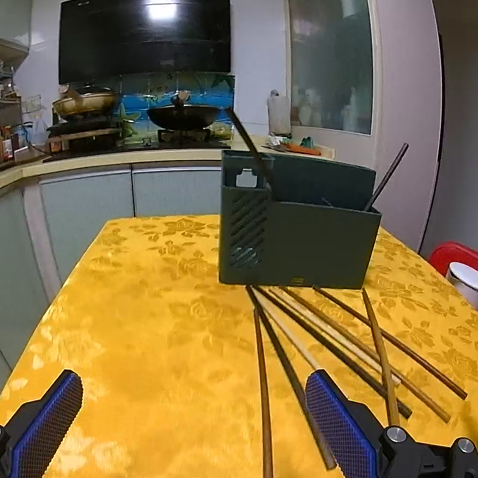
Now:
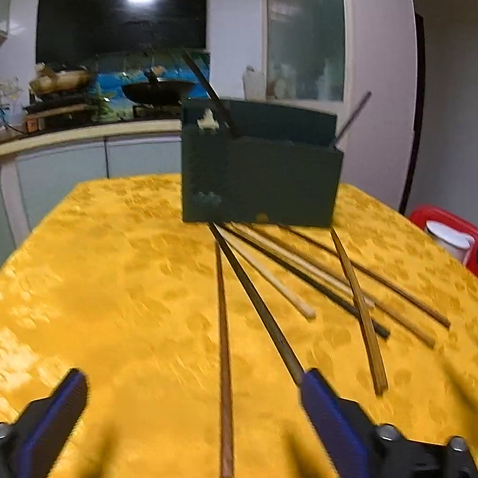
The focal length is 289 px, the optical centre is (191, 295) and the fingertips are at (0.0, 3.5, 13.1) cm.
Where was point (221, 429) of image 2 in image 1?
out of view
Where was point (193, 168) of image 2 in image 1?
[233, 231]
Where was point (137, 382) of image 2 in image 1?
[189, 469]
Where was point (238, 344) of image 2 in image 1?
[278, 432]
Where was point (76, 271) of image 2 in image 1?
[117, 340]
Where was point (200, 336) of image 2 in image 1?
[245, 423]
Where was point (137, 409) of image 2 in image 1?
out of view
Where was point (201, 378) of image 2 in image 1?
[246, 465]
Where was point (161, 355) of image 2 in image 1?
[209, 443]
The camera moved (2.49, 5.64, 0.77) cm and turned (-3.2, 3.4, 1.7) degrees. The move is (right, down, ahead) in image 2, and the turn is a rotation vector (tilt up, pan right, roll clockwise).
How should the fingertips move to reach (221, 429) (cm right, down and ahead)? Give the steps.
Same point in image 1: out of view, so can't triangulate
Depth by eye ≈ 14.4 cm
Right of the camera ≈ 1.6 cm
Down from the camera ≈ 7.2 cm
Offset = (right, down, depth) − fingertips = (1.6, 7.2, 14.4) − (0.0, 3.5, 13.1) = (1.6, 3.7, 1.3) cm
Would the fingertips close on that exact spot? no
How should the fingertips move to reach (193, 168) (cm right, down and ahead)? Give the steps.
Same point in image 1: (233, 231)
Lens distortion: too large to triangulate
Depth by eye ≈ 32.1 cm
Right of the camera ≈ 0.3 cm
Down from the camera ≈ -15.2 cm
Offset = (right, down, depth) − fingertips = (0.3, -15.2, 32.1) − (0.0, 3.5, 13.1) = (0.3, -18.7, 19.0) cm
Would the fingertips close on that exact spot? no
